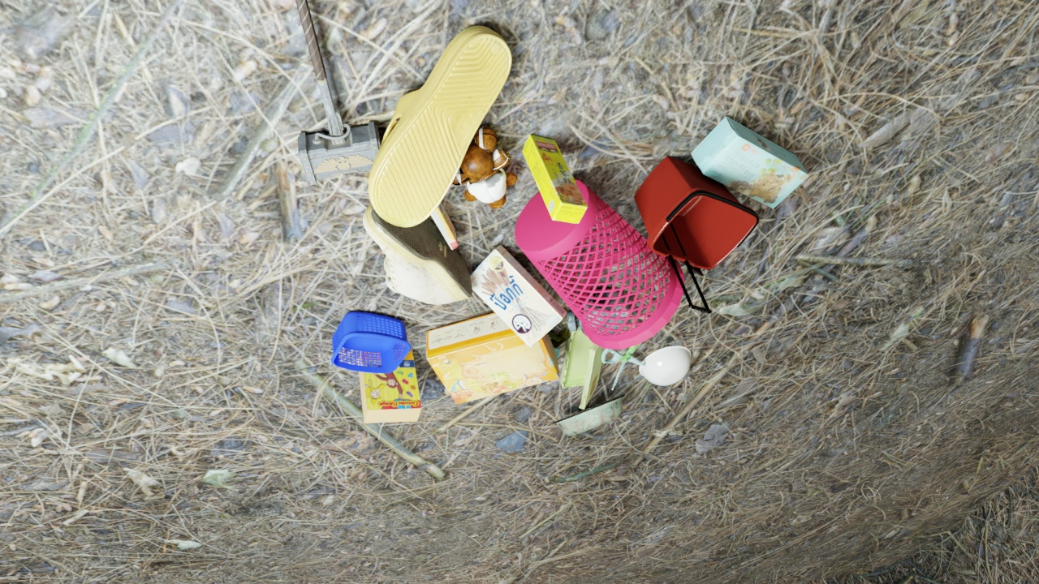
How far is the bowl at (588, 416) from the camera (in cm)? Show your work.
Edges: (561, 430), (621, 405)
Actual size ≈ 13.2 cm
Size in pixels = √((621 − 561)² + (430 − 405)²) = 65 px
Focal length ≈ 740 px
Depth = focal length × actual size / size in pixels = 740 × 13.2 / 65 = 150.3 cm
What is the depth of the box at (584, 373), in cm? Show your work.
Edges: (577, 328), (582, 409)
Actual size ≈ 15.4 cm
Size in pixels = √((582 − 577)² + (409 − 328)²) = 81 px
Depth = focal length × actual size / size in pixels = 740 × 15.4 / 81 = 140.7 cm
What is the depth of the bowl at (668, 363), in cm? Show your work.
Edges: (638, 366), (690, 366)
Actual size ≈ 10.4 cm
Size in pixels = 690 − 638 = 52 px
Depth = focal length × actual size / size in pixels = 740 × 10.4 / 52 = 148.0 cm
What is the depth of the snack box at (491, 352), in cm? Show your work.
Edges: (431, 368), (549, 339)
Actual size ≈ 20.9 cm
Size in pixels = √((549 − 431)² + (368 − 339)²) = 122 px
Depth = focal length × actual size / size in pixels = 740 × 20.9 / 122 = 126.8 cm
